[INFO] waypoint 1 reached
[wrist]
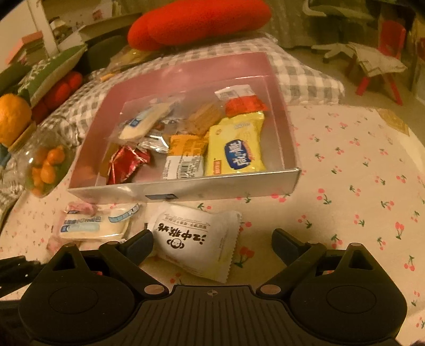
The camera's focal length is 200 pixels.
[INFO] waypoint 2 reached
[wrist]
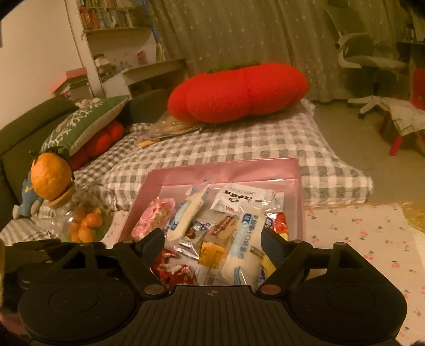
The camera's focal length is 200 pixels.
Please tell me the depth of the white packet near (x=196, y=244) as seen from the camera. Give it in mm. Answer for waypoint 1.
149mm from the camera.

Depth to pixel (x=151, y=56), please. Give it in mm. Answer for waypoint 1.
409mm, roughly.

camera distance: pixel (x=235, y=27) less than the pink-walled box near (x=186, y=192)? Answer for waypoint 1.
Nope

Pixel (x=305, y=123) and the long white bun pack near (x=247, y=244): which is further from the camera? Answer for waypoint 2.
Pixel (x=305, y=123), I'd say.

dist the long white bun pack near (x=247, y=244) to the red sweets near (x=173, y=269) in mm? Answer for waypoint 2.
~96mm

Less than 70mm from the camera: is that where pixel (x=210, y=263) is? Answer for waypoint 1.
Nope

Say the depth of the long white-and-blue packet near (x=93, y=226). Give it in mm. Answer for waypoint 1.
Looks like 170mm.

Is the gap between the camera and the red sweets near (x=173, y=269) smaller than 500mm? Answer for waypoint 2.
Yep

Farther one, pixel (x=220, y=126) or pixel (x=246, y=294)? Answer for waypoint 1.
Pixel (x=220, y=126) is further.

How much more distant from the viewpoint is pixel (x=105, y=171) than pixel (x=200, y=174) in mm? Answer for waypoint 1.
Estimated 43mm.

